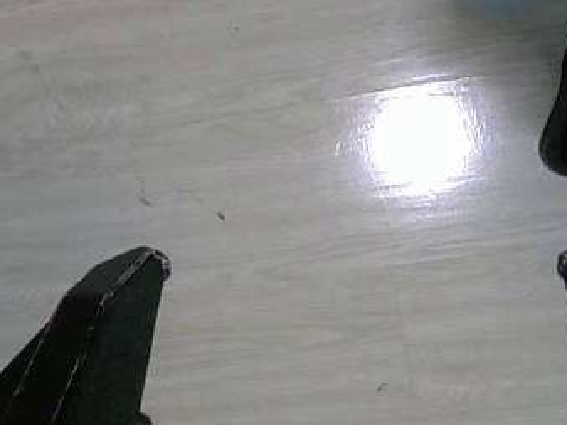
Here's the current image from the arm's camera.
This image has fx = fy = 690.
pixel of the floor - (275, 5)
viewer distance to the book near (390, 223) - can't see any book
